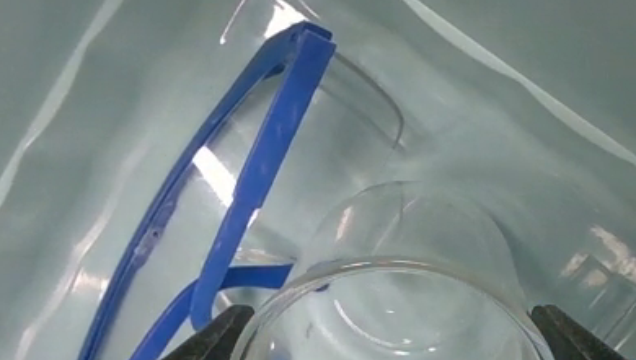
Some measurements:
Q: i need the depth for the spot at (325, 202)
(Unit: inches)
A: The spot at (325, 202) sits about 8.2 in away.
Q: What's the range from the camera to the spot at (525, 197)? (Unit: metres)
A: It's 0.199 m away.
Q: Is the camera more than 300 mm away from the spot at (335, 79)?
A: No.
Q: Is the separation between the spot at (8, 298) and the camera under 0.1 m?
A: No.
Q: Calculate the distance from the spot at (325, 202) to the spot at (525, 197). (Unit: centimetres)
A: Just about 5.8 cm.
